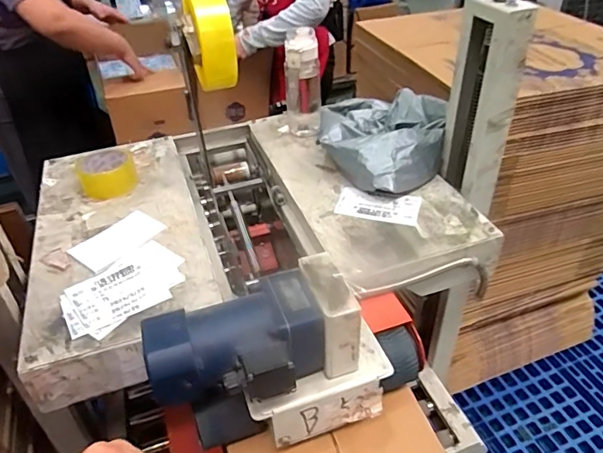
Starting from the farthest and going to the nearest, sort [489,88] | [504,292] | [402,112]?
1. [504,292]
2. [402,112]
3. [489,88]

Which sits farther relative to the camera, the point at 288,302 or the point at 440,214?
the point at 440,214

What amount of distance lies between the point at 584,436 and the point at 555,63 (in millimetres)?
947

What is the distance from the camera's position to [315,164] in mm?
912

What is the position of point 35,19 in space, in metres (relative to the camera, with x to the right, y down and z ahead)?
(-0.703, -0.545, 1.301)

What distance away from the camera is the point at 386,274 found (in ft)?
2.284

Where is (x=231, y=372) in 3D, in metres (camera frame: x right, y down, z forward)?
(-0.075, 0.156, 0.526)

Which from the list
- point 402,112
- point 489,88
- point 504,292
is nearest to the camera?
point 489,88

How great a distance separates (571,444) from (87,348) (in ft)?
4.095

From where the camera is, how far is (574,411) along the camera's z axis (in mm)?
1347

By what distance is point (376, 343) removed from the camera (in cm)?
63.5

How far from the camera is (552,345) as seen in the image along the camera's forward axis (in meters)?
1.469

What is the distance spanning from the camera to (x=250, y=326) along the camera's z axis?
0.541m

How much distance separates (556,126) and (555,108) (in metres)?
0.041

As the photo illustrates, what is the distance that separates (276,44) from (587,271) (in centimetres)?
111.3

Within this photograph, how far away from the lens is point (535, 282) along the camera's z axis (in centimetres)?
130.5

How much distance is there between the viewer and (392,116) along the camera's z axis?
92.6 centimetres

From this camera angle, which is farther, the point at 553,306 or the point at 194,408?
the point at 553,306

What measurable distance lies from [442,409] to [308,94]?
71.2cm

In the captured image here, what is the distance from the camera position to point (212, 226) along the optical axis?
0.932 metres

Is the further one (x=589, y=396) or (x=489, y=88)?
(x=589, y=396)

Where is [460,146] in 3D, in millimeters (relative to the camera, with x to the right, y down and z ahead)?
(269, -134, 832)

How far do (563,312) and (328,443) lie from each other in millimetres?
1074
